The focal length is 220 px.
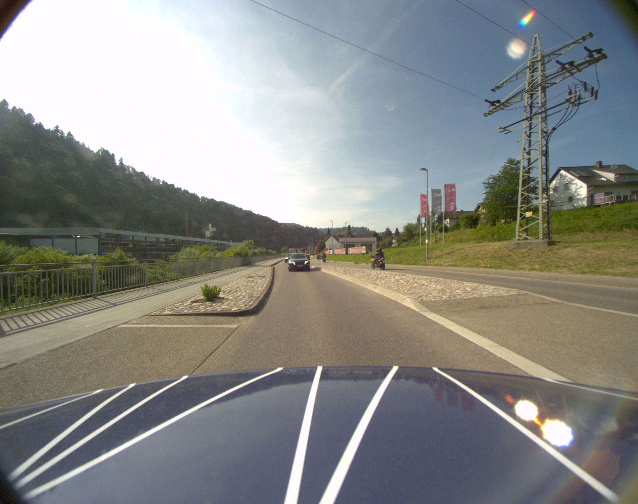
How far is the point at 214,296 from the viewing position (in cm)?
717

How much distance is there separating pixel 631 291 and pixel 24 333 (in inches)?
640

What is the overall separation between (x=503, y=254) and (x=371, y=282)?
35.5 feet

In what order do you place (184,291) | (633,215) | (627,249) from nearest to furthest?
1. (184,291)
2. (627,249)
3. (633,215)

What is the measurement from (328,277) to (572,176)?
183 feet

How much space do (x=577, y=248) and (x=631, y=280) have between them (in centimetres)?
458

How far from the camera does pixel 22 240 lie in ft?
206

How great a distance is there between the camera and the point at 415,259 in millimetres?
21040

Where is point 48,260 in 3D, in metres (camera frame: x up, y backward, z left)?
(-0.66, -26.02, 31.56)

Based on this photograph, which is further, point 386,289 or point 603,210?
point 603,210

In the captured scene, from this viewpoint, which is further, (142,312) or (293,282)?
(293,282)

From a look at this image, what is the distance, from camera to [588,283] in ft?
27.0

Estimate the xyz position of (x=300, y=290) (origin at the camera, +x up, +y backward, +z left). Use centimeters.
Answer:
(-163, -1006, 89)

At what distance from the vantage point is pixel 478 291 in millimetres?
7123

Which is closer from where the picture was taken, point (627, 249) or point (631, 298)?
point (631, 298)

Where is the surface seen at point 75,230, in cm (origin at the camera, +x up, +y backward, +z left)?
(683, -6287, 6866)

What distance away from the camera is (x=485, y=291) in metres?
7.08

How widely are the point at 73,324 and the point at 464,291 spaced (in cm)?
1047

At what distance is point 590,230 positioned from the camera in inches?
1047

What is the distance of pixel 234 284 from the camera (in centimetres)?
1194

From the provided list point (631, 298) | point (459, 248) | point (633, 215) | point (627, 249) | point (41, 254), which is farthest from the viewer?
point (41, 254)

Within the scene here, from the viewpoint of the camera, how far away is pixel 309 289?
10.2 m

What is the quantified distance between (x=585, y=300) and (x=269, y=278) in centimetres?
1325
